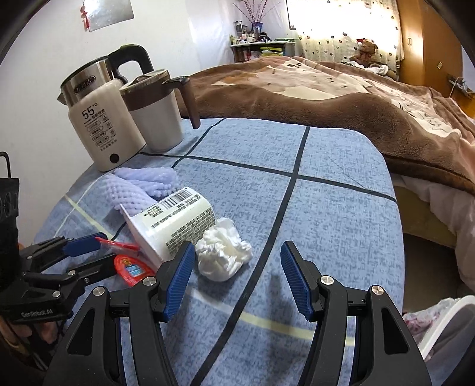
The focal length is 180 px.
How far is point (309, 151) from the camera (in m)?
0.225
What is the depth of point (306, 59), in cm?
106.0
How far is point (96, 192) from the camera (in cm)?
25.0
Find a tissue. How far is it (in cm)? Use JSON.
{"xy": [221, 252], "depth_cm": 11.9}
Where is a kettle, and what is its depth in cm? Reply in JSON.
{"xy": [106, 129], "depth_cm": 24.8}
